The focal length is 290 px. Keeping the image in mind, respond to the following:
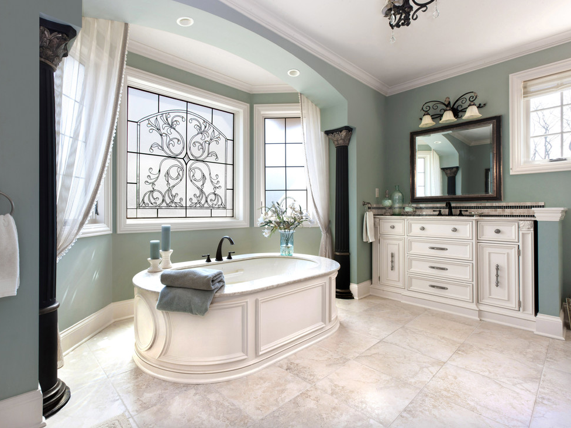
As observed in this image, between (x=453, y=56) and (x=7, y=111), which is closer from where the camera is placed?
(x=7, y=111)

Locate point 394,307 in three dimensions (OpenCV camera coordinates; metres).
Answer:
(1.23, 1.05, 3.29)

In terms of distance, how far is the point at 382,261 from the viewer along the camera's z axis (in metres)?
3.69

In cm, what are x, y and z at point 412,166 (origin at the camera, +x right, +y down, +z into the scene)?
(165, -62, 379)

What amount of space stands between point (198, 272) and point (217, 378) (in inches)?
26.6

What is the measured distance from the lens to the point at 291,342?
2.21m

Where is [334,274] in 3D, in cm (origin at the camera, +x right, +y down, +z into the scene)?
(44, 54, 261)

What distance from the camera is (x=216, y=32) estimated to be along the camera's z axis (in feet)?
7.99

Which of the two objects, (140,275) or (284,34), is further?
(284,34)

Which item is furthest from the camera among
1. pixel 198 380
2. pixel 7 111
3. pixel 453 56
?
pixel 453 56

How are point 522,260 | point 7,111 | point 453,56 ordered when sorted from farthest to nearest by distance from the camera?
point 453,56 → point 522,260 → point 7,111

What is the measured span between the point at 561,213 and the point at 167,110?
13.0 ft

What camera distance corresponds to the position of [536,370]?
6.42ft

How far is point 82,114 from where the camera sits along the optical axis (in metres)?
2.02

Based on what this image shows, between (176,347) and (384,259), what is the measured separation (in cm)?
267

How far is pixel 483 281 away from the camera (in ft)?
9.58

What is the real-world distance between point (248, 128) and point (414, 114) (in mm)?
2186

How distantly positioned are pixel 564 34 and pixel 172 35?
3745mm

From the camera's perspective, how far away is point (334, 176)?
3.84m

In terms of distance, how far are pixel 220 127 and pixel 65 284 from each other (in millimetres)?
2420

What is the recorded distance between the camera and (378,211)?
3.88m

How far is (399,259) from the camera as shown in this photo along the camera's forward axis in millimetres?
3519

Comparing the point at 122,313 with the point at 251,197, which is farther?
the point at 251,197
